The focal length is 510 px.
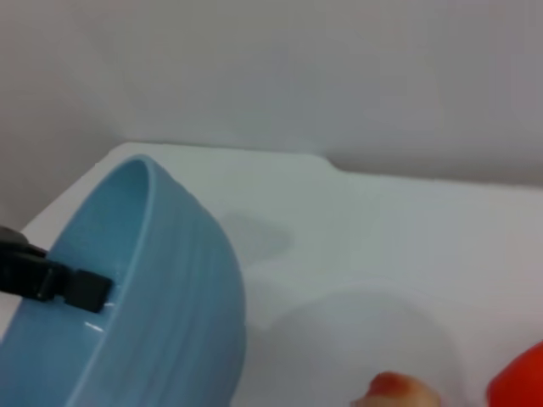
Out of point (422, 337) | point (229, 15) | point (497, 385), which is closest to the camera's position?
point (497, 385)

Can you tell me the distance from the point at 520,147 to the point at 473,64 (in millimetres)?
79

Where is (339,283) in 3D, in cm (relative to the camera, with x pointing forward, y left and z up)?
(38.6, -4.7, -5.9)

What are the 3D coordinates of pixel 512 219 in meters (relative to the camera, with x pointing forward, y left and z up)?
(0.365, -0.166, -0.010)

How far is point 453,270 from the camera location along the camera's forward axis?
352mm

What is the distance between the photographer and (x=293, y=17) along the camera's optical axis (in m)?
0.425

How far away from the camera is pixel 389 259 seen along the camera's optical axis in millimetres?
384

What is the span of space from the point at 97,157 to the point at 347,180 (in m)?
0.507

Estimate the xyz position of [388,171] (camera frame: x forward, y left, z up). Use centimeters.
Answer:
(49.5, -10.7, 3.2)

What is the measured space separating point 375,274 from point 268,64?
0.739 feet

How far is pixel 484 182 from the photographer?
43.9 centimetres

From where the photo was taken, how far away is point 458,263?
1.163 ft

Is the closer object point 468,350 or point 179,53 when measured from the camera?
point 468,350

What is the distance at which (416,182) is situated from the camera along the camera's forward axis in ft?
1.440

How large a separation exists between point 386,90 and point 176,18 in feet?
0.727

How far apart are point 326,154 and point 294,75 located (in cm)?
9.5

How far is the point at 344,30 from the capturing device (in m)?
0.408

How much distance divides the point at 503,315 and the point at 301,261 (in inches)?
6.35

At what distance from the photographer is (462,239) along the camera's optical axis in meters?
0.369

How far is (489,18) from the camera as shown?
0.340 metres

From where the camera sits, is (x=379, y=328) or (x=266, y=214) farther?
(x=266, y=214)

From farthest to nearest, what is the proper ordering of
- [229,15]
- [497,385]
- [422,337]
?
[229,15] → [422,337] → [497,385]

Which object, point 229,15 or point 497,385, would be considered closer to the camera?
point 497,385
